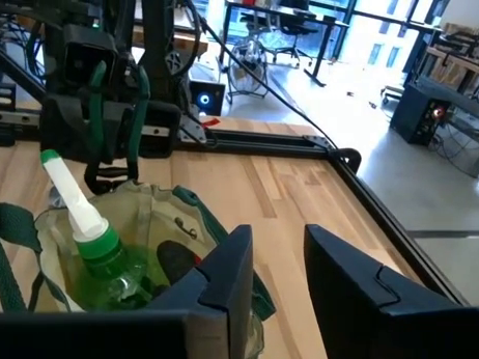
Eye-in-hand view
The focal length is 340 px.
- In gripper-forward terms, how far away is the gardening bag at pixel 153,214 from the tips, in mm?
= 169
- How far must the arm move sideways so the gripper is aligned with the gardening bag at pixel 153,214, in mm? Count right as positive.
= -96
